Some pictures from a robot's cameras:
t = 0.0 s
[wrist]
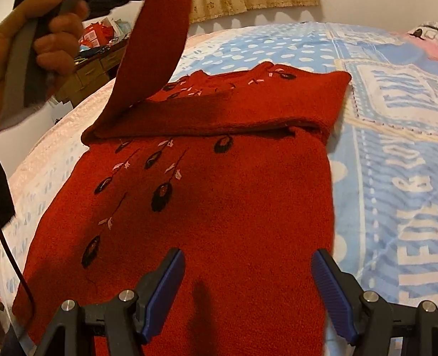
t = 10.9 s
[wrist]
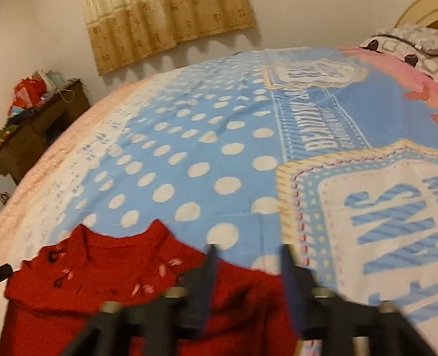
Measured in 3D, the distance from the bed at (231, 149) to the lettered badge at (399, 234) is 24.0 cm.
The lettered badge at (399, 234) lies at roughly 14.6 cm from the camera.
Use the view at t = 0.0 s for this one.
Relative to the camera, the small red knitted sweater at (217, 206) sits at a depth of 16.3 cm.
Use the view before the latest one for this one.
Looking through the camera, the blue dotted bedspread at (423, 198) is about 11.4 cm away.
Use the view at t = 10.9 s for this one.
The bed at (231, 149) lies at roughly 31.2 cm from the camera.
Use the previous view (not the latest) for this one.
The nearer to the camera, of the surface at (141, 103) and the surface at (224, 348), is the surface at (224, 348).
